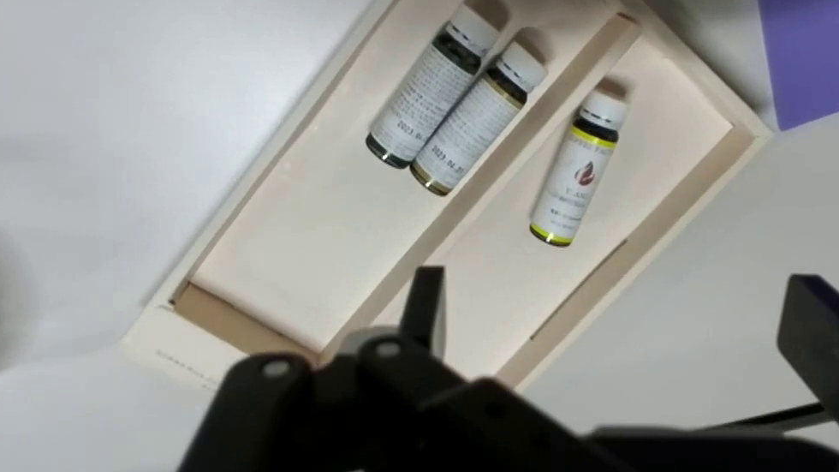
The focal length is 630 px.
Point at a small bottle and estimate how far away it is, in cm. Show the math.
Position in the image: (494, 99)
Opposite edges: (422, 184), (532, 56)
Size in the image = √((532 − 422)² + (184 − 56)²) = 169 px
Physical size ≈ 7.7 cm
Distance from the camera = focal length × physical size ÷ size in the image = 630 × 7.7 ÷ 169 = 28.7 cm
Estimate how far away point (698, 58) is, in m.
0.285
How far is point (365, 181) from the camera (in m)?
0.311
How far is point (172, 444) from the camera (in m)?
0.369
